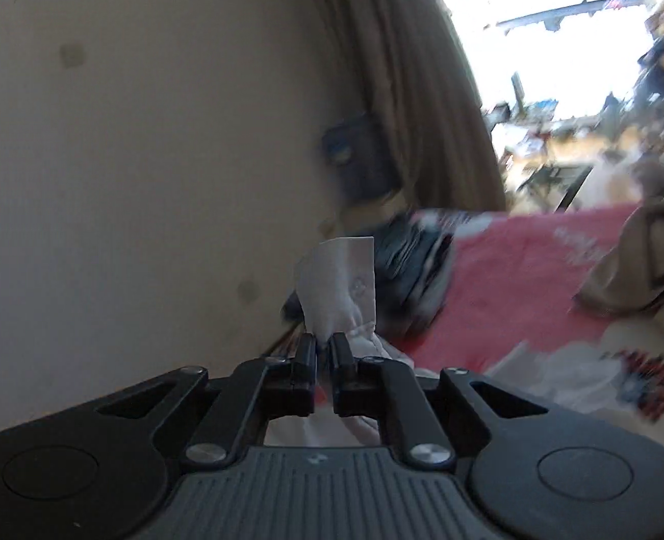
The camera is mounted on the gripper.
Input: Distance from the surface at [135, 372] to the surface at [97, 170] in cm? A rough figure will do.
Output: ~67 centimeters
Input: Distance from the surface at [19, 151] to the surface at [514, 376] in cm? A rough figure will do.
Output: ~131 centimeters
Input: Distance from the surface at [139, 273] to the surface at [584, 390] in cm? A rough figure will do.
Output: ~122 centimeters
